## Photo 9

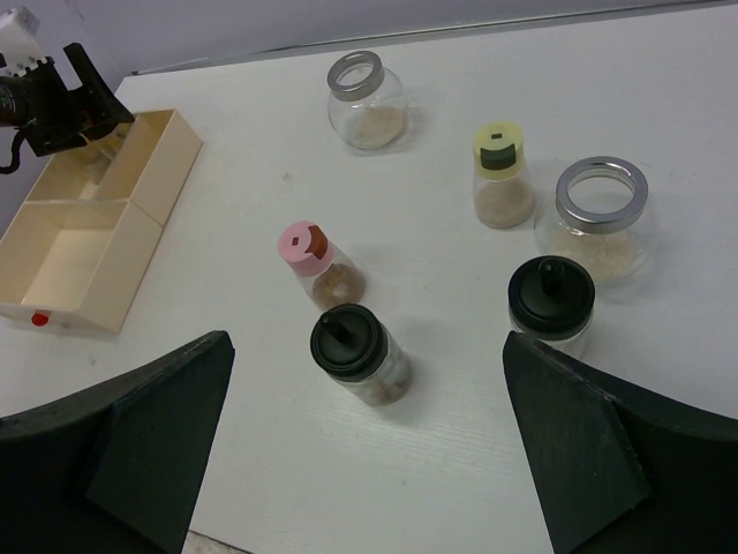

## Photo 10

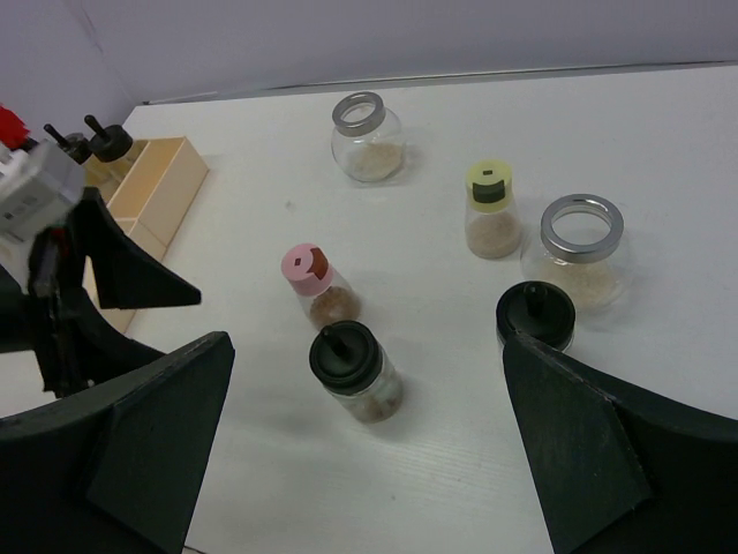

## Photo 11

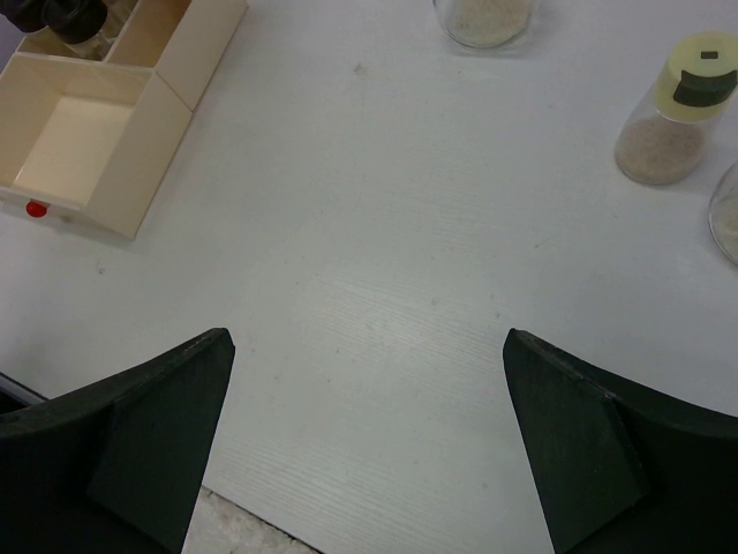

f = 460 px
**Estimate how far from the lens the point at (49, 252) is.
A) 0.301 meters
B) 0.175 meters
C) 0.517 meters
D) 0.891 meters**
C) 0.517 meters

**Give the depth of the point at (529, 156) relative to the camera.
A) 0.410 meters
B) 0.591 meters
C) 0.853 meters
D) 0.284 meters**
A) 0.410 meters

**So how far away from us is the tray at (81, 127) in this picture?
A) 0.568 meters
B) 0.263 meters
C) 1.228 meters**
A) 0.568 meters

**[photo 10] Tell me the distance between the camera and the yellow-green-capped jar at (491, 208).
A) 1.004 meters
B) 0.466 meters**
B) 0.466 meters

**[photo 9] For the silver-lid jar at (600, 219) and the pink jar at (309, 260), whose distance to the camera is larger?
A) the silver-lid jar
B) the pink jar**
B) the pink jar

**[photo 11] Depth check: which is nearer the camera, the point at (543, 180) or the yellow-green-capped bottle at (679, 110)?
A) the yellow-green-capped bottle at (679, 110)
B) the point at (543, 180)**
A) the yellow-green-capped bottle at (679, 110)

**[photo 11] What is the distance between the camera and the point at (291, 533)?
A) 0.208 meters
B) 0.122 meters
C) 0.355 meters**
C) 0.355 meters

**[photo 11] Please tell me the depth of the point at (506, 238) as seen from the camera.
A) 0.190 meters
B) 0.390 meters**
B) 0.390 meters

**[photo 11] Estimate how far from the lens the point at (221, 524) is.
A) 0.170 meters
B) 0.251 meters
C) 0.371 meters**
C) 0.371 meters

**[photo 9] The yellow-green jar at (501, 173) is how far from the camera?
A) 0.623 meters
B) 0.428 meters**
B) 0.428 meters

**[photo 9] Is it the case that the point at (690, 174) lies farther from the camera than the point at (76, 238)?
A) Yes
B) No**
B) No

